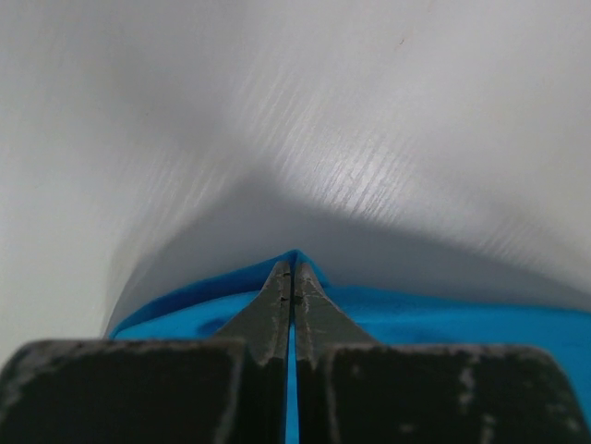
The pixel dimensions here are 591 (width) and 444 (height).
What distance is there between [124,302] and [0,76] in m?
0.111

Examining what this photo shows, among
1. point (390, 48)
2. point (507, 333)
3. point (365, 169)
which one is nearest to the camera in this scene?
point (390, 48)

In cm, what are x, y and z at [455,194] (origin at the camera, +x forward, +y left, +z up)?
(19.3, -7.8, 1.3)

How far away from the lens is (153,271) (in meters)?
0.195

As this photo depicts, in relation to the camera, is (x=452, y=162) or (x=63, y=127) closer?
(x=63, y=127)

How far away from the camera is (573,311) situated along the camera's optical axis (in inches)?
9.11

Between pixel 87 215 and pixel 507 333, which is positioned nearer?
pixel 87 215

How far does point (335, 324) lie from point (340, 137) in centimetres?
10.8

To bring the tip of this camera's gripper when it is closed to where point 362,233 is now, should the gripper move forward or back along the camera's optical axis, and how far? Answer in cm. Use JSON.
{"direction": "forward", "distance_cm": 4.8}

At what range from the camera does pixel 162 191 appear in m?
0.179

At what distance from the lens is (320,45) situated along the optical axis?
0.160 metres

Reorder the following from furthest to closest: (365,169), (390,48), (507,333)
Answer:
(507,333) → (365,169) → (390,48)

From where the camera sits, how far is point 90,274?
0.192 m

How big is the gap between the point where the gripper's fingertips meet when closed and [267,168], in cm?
5.4

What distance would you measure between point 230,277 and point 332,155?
3.10 inches

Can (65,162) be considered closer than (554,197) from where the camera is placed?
Yes

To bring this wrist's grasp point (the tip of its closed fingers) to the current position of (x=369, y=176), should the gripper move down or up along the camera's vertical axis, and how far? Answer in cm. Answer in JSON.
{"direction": "up", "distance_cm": 4.0}

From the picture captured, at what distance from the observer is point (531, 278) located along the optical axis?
220 millimetres

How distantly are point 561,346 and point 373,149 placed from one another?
174 mm

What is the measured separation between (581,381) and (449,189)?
0.171 metres

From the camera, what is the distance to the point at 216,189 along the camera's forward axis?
0.593 feet

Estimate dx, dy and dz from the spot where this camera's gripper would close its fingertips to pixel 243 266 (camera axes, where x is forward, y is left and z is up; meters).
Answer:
(0.050, 0.025, -0.003)

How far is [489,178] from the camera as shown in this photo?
192mm

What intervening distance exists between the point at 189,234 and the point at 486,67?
15.2cm

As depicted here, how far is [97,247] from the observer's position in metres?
0.186

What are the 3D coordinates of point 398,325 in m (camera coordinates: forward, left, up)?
(0.214, -0.056, -0.056)

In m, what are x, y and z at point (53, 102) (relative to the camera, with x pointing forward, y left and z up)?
(0.160, 0.097, 0.048)
